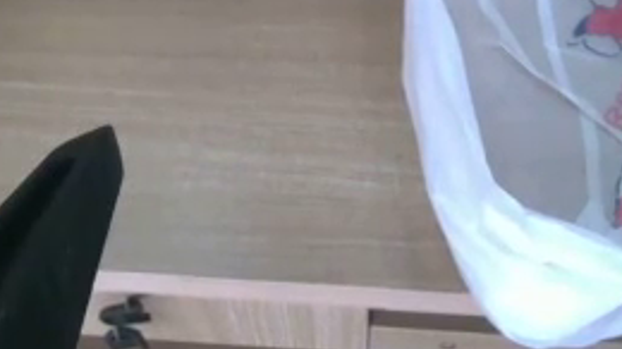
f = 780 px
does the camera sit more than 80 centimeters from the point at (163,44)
no
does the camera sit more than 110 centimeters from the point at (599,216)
no
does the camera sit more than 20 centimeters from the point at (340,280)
yes
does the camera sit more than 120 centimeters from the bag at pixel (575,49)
no
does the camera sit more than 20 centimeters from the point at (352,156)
yes
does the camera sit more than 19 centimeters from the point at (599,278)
yes
